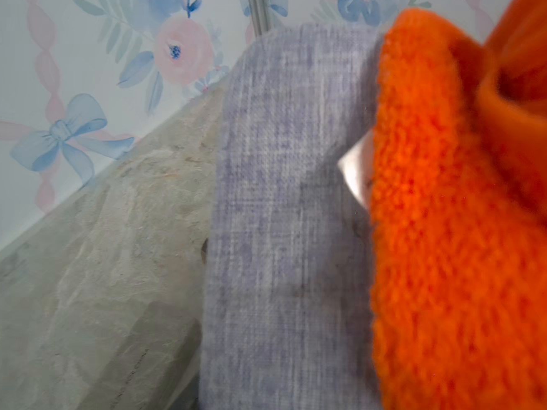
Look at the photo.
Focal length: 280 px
**Which one is closer to the lens, the eyeglass case at 280,210 or the cloth at 527,253, in this image?**
Comparing how far the eyeglass case at 280,210 and the cloth at 527,253 are from the camera, the nearer is the cloth.

**Which one is closer to the lens, the point at 343,20 or the point at 38,405, in this image?**
Comparing how far the point at 343,20 and the point at 38,405 are from the camera, the nearer is the point at 38,405.

**Which one is closer to the lens, the point at 122,261 or the point at 246,149, in this image?**
Comparing how far the point at 122,261 and the point at 246,149 are from the camera, the nearer is the point at 246,149.

**What's the distance to the point at 104,86 from the camera position? Answer in meters.**
Measured from the camera, the point at 104,86 is 0.540 metres away.

**Depth estimate for the point at 82,196, please. Answer in meters.**
The camera's distance to the point at 82,196 comes out to 0.529 metres.

